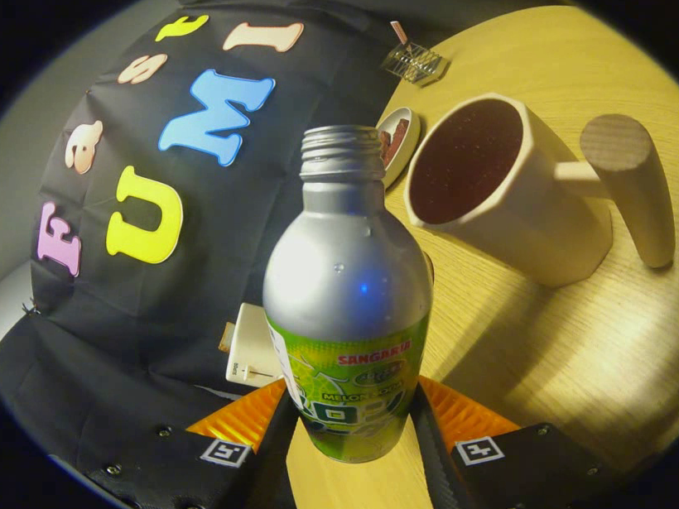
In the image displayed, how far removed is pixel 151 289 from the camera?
72.5cm

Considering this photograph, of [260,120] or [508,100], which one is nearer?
[508,100]

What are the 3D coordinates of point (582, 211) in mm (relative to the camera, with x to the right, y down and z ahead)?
(118, -28, 92)

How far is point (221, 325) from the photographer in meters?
0.803

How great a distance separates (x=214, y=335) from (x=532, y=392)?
0.894 meters

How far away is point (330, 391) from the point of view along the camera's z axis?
8.7 cm

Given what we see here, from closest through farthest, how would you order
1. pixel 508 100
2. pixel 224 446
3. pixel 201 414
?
pixel 224 446
pixel 508 100
pixel 201 414

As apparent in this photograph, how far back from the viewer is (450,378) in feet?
0.666

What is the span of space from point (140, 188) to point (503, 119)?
3.084 feet

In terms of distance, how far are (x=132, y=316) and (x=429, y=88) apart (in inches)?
44.98

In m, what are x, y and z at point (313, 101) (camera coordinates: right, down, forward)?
(-0.090, -0.562, 0.734)

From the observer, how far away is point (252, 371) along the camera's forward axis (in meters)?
0.439

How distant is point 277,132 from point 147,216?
0.505 metres

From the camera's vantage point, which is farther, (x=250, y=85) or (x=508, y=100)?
(x=250, y=85)

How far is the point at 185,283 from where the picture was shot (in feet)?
2.470

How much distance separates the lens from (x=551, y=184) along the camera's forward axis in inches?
3.34

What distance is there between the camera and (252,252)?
0.787 m

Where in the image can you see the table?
(604, 355)
